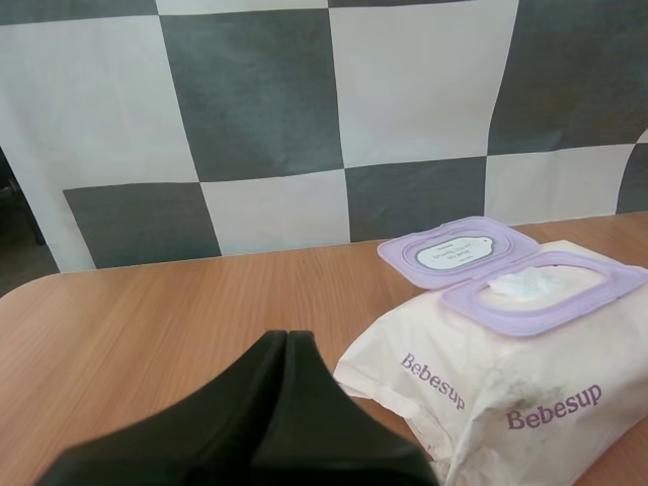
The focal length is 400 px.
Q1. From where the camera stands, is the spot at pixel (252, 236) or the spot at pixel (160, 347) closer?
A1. spot at pixel (160, 347)

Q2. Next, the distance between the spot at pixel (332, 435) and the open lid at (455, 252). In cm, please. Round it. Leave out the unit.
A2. 25

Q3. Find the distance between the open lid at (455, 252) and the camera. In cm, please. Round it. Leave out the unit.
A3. 30

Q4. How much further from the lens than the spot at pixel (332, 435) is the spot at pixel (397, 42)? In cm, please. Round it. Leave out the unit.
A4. 29

